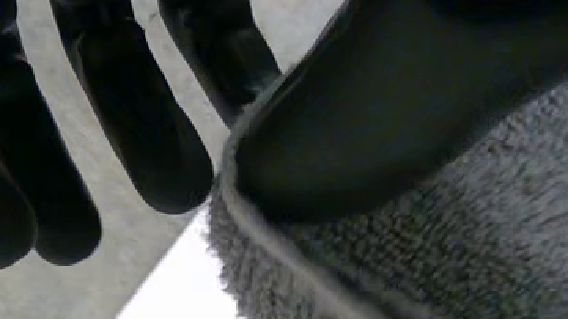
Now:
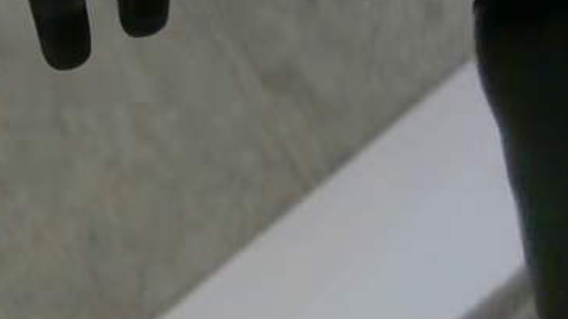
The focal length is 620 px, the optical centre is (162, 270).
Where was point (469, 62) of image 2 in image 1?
hidden
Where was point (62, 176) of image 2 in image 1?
out of view
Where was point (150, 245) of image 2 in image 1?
out of view
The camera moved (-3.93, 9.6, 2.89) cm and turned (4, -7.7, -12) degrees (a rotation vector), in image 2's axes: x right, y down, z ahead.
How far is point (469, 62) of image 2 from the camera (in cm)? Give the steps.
Same point in image 1: hidden, so can't triangulate
Depth by eye ≈ 64.1 cm
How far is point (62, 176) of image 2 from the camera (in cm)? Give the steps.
Same point in image 1: out of view, so can't triangulate
Depth by eye ≈ 54.6 cm
